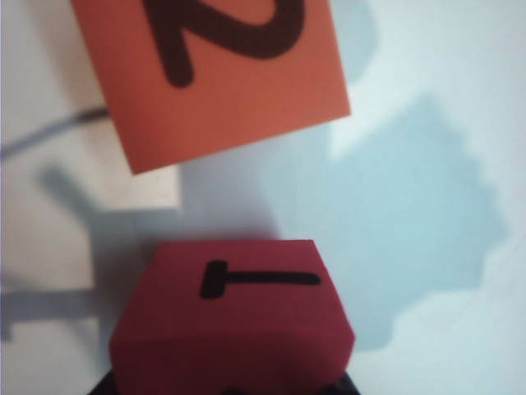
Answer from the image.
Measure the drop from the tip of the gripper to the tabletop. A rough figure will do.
About 2 inches
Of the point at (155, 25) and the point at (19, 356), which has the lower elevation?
The point at (19, 356)
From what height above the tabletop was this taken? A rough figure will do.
About 5 inches
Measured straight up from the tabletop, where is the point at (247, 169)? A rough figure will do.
About 0 inches
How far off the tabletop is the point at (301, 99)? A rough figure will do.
About 2 inches
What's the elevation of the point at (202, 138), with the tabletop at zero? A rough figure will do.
About 2 inches
